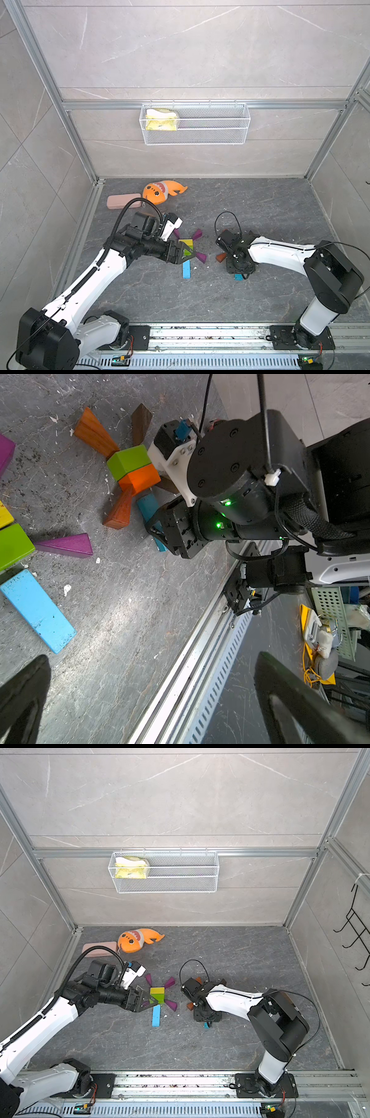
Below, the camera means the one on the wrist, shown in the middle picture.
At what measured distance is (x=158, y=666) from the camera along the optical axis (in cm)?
31.4

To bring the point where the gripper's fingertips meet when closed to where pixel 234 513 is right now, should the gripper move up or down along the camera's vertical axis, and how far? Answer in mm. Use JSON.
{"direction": "up", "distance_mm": 82}

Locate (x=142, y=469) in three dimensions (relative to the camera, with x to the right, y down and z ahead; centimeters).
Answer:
(-6.5, -12.7, 30.1)

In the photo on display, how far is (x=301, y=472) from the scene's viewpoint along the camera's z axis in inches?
6.19

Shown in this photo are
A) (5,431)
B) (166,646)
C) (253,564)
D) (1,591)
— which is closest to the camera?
(1,591)

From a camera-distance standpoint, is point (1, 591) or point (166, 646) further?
point (166, 646)

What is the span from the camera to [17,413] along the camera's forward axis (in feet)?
0.673

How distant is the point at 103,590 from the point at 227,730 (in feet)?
1.149

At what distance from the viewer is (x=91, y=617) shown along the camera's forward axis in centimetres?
24.5

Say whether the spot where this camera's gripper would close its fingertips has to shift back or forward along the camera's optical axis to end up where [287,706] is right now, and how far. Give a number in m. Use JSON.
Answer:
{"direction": "back", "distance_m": 0.018}

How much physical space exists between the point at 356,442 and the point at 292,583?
305mm

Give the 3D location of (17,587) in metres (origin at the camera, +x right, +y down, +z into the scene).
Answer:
(-0.164, 0.026, 0.179)

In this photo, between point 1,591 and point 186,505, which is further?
point 186,505

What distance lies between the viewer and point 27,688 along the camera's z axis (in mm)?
71

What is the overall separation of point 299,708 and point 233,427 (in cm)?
14.8

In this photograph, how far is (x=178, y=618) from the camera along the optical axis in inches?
14.06

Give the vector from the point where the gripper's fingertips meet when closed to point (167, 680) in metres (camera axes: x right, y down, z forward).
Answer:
(-0.014, 0.128, 0.228)

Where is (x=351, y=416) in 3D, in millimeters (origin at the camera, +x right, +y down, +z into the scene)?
(382, -313, 541)

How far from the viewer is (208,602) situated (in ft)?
1.390

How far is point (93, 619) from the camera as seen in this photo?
0.247m

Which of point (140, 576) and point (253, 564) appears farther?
point (253, 564)

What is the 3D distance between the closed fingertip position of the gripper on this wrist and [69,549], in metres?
0.167

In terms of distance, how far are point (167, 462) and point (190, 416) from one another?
0.943 feet

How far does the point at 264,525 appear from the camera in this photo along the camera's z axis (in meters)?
0.204

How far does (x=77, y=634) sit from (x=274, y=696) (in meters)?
0.218

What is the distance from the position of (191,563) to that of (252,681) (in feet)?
0.980

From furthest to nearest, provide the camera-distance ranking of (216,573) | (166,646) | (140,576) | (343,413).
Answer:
(343,413) → (216,573) → (166,646) → (140,576)
